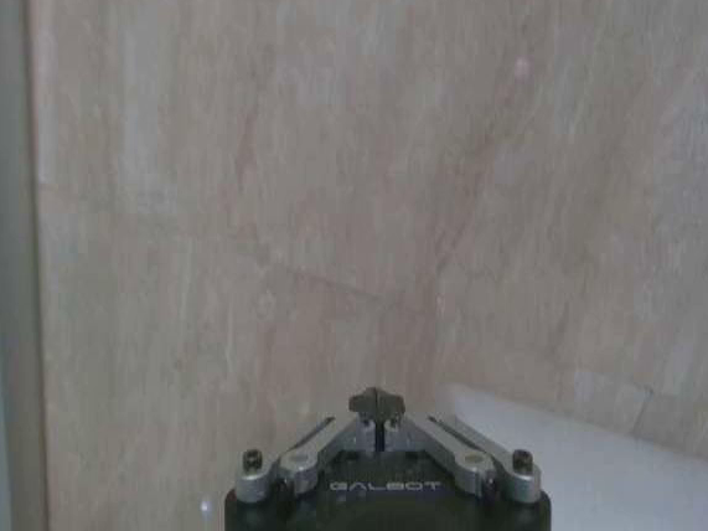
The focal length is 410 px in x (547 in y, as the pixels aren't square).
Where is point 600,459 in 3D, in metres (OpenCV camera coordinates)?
(0.177, 0.105, 0.283)

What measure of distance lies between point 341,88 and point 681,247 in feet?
0.992

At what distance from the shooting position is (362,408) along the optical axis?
16.4 centimetres

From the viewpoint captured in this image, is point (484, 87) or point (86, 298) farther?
point (86, 298)

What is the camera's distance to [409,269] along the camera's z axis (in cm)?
35.6

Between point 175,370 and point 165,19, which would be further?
point 175,370

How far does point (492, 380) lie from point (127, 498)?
378 millimetres

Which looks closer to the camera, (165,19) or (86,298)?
(165,19)

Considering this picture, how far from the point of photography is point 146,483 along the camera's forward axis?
0.409 metres

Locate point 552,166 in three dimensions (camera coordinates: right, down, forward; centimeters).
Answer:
(16.3, -6.0, 32.9)

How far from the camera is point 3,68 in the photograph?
328 mm

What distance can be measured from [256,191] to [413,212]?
0.135m

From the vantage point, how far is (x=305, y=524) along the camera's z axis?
11.5 centimetres

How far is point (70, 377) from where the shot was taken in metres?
0.395

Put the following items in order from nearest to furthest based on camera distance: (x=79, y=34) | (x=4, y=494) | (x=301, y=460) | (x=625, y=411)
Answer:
(x=301, y=460) → (x=79, y=34) → (x=625, y=411) → (x=4, y=494)

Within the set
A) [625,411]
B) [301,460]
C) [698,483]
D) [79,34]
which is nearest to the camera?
[301,460]

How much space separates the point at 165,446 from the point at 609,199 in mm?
442

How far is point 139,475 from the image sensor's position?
1.341 ft

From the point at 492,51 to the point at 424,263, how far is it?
0.137 meters

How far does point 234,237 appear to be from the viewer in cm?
35.9

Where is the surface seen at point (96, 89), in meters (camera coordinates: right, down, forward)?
(-0.214, -0.109, 0.341)

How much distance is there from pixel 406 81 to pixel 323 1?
7.8cm

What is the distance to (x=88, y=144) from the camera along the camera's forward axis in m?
0.351
